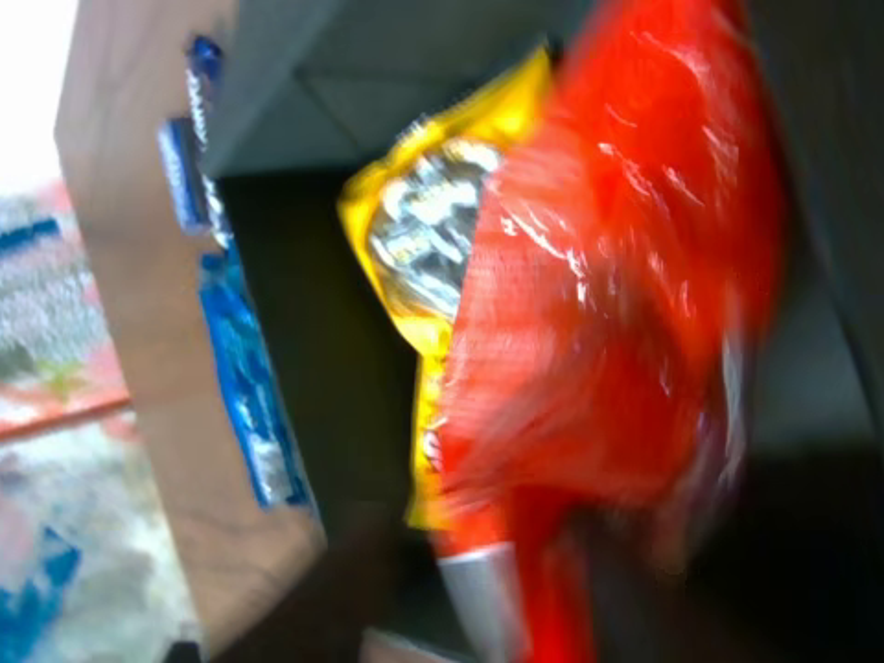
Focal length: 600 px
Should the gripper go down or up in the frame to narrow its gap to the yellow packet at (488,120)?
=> Up.
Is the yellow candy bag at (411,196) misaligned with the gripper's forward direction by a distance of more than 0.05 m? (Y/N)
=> N.
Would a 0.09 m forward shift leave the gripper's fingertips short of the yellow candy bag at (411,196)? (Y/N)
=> Y.
